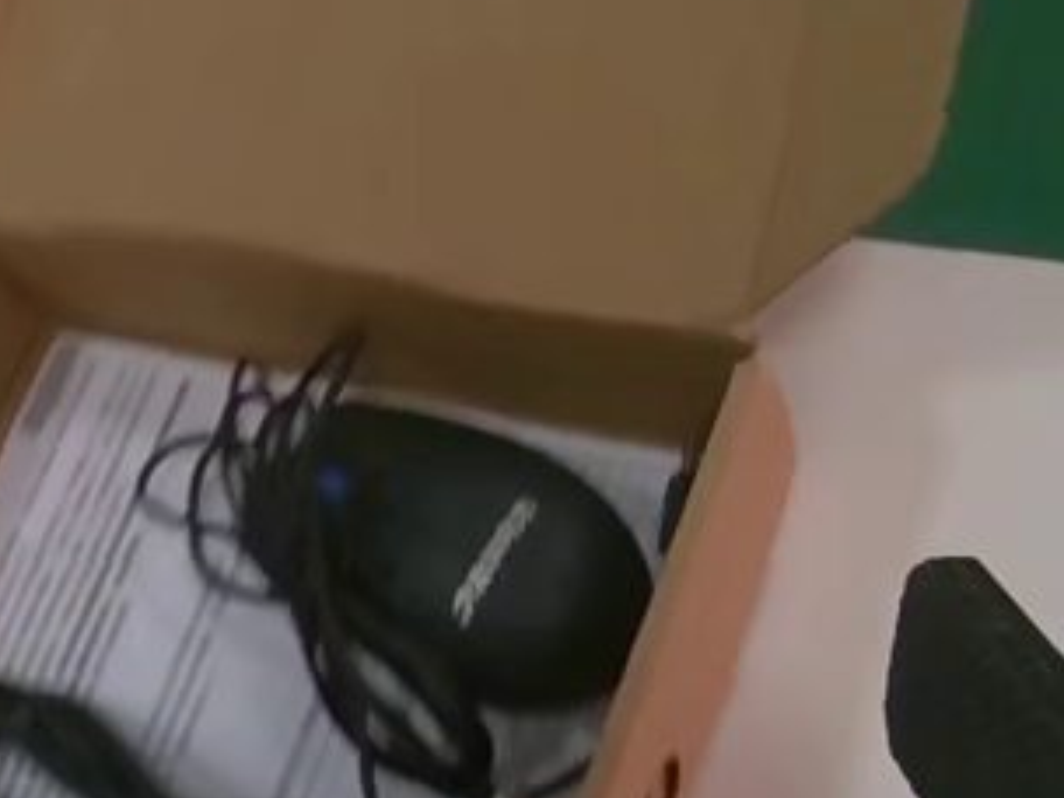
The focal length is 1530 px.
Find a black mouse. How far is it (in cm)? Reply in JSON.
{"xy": [488, 547], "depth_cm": 33.1}
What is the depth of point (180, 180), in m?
0.37
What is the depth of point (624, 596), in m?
0.33
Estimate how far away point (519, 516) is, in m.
0.33
